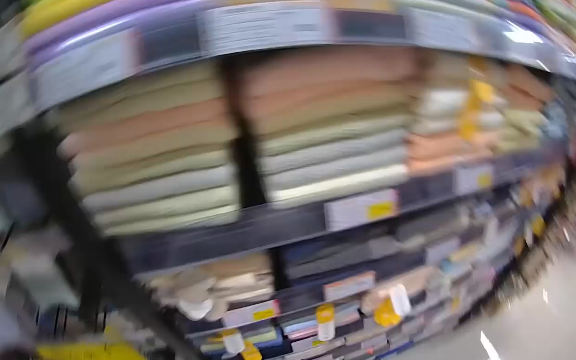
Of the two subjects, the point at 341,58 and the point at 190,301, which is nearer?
the point at 341,58

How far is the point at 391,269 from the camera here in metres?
0.498

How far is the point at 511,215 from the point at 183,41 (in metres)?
0.812

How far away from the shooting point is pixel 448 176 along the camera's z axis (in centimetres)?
37.7

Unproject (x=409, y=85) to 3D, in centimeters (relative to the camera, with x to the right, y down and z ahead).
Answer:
(13.9, -11.1, 29.8)

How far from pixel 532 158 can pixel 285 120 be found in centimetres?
59.7

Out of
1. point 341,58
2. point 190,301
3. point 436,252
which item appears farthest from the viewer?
point 436,252

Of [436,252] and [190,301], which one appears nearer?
[190,301]

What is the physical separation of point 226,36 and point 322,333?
2.078 feet

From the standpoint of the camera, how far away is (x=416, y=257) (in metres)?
0.510

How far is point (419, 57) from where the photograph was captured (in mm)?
282

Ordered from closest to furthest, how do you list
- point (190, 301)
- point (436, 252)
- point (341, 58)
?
point (341, 58), point (190, 301), point (436, 252)

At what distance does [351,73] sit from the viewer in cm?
27.9

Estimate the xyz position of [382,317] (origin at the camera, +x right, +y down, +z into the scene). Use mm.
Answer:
(228, 332, 609)

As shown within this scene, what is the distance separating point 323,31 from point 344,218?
225mm

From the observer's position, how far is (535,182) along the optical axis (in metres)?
0.551

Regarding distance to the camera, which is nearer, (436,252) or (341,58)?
(341,58)

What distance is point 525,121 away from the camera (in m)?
0.394

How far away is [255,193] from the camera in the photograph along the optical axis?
327mm

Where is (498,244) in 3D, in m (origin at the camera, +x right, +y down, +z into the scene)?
(0.634, 0.184, 0.678)

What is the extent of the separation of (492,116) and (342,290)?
0.393 meters

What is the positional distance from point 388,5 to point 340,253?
0.343 metres

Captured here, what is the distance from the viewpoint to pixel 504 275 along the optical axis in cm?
90.9
